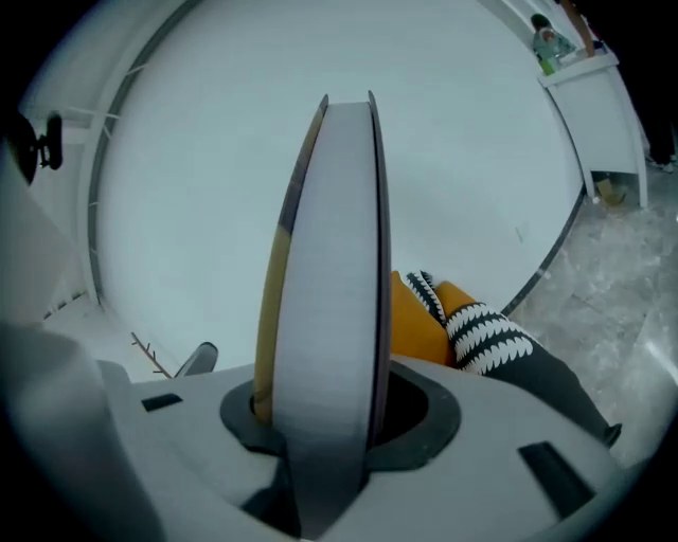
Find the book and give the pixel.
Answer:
[328, 265]

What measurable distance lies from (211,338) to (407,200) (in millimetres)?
1113

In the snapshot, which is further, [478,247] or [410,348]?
[478,247]

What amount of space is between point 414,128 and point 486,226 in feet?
1.463

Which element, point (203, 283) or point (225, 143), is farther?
point (203, 283)

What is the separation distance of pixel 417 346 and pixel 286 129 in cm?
73.8

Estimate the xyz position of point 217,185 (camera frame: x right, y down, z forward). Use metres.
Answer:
(-0.440, -0.305, 0.455)

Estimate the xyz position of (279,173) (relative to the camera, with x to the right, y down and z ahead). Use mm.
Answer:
(-194, -311, 448)

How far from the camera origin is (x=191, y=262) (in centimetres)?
55.5

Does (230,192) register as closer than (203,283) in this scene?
Yes

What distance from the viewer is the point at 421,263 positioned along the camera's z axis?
0.538m

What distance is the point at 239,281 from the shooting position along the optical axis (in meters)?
0.576

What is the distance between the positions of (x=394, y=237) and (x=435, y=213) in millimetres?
170

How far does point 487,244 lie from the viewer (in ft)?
1.656

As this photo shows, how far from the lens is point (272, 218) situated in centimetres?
49.9

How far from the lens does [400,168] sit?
0.436 metres

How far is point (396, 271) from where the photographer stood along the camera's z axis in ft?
1.255

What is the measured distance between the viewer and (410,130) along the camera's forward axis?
1.274 ft
